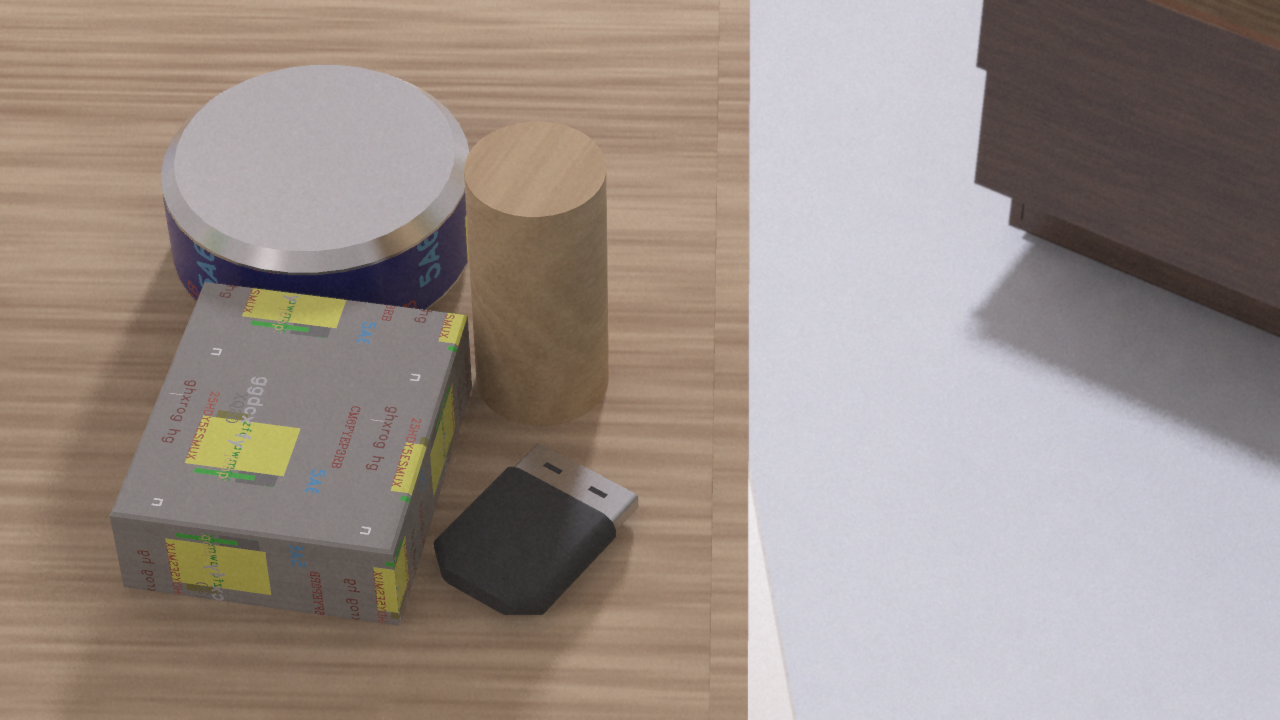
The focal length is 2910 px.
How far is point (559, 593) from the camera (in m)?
0.73
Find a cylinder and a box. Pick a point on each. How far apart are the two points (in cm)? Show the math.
Cylinder: at (538, 271), depth ≈ 73.5 cm
Box: at (295, 454), depth ≈ 72.9 cm
Difference across the image ≈ 7.6 cm
Depth difference = 73.5 - 72.9 = 0.6 cm
Straight-line distance = √(difference across the image² + depth difference²) = √(7.6² + 0.6²) = 7.6 cm
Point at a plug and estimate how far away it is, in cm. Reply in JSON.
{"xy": [532, 532], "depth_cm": 73.7}
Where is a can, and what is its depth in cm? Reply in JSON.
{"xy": [320, 189], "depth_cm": 78.9}
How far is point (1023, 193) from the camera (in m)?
2.61
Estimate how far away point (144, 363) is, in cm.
79.2
